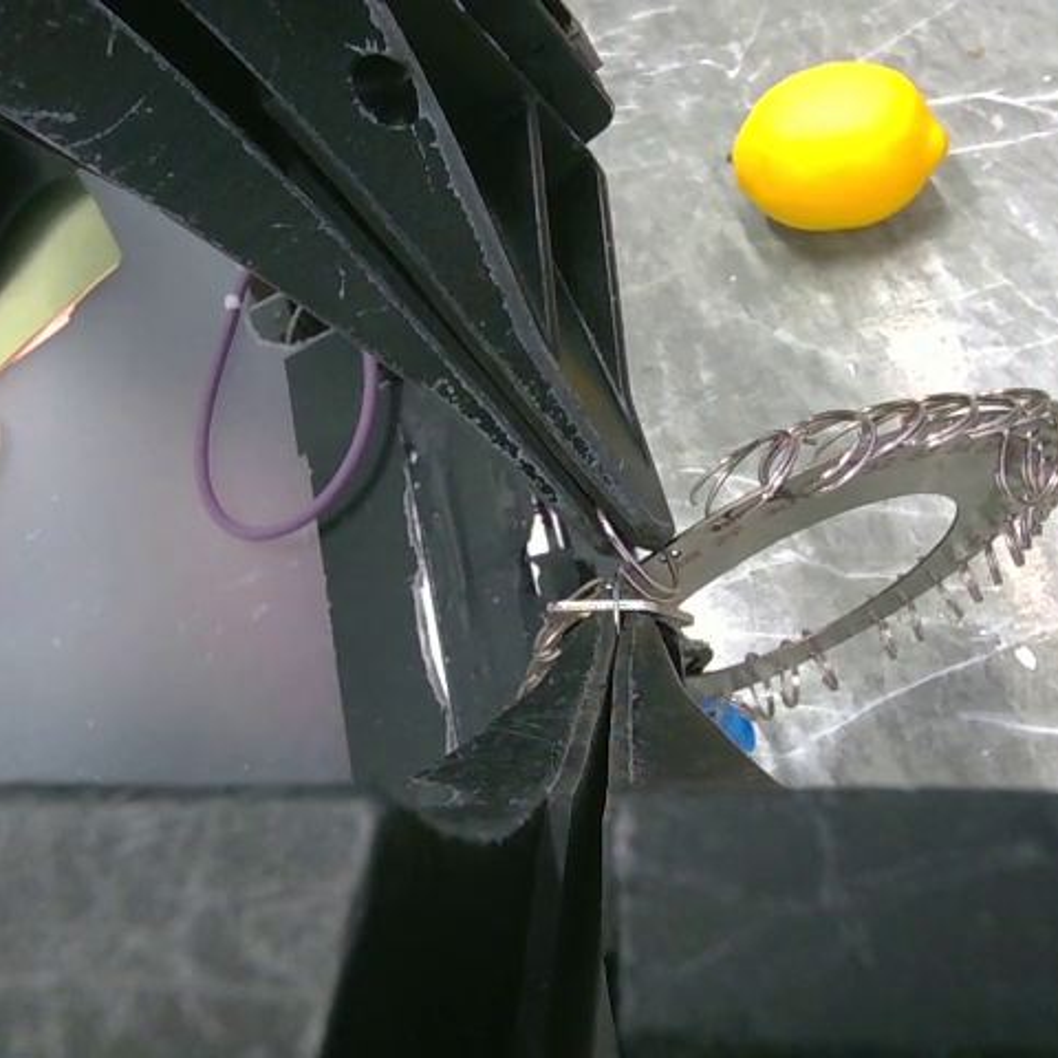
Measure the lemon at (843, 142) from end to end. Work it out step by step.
True span ≈ 7.8 cm
Edge pixels: (754, 199), (920, 95)
Apparent span = √((920 − 754)² + (199 − 95)²) = 196 px
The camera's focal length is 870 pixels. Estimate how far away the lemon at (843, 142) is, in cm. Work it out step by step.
Distance = focal length × true span / apparent span = 870 × 7.8 / 196 = 34.6 cm
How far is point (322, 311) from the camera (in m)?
0.13
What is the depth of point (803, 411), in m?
0.38
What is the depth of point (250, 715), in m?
0.42
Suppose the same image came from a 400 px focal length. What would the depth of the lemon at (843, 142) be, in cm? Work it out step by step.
Distance = focal length × true span / apparent span = 400 × 7.8 / 196 = 15.9 cm
